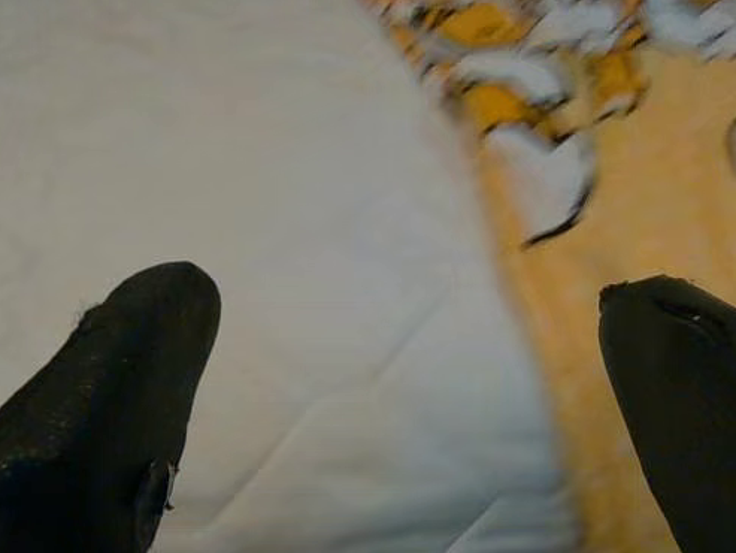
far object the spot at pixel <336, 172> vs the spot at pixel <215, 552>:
The spot at pixel <336, 172>
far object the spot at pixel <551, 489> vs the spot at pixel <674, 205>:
The spot at pixel <674, 205>
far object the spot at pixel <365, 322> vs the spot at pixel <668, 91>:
The spot at pixel <668, 91>
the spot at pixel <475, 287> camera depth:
38.0 centimetres
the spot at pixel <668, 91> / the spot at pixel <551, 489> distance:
34.9 centimetres
